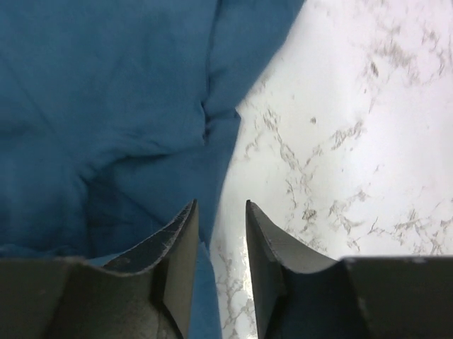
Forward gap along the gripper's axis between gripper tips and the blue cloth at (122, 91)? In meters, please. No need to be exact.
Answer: 0.10 meters
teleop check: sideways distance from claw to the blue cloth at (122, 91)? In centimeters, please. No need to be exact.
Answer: left: 8 centimeters
